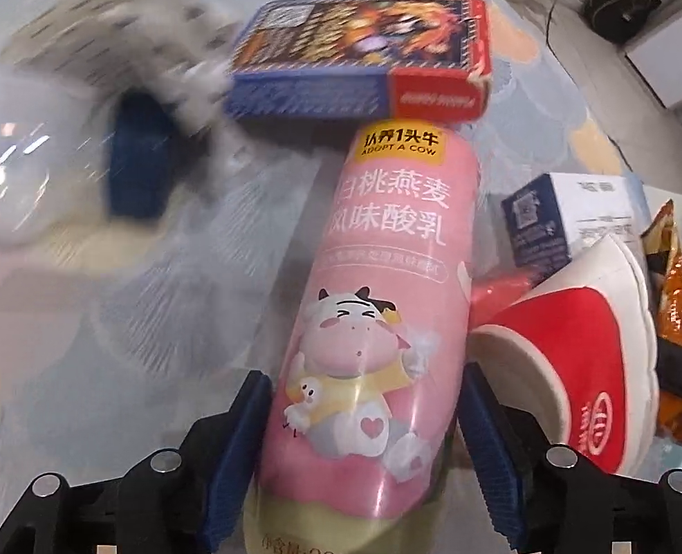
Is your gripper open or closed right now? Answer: It is open, with its fingers apart on either side of an item.
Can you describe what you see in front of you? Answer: A pink bottle with a cartoon cow on it lies between my gripper's fingers on a surface with a pale, shell-like pattern. Around it are a colorful red and blue box, a red and white paper cup on its side, a blue and white box, and a blurry clear container with a dark blue cap. Part of an orange packet shows at the right edge, and a light floor is visible in the top right corner.
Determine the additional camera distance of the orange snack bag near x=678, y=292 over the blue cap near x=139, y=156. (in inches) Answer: 1.5
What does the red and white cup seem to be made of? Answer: Paper or thin cardboard.
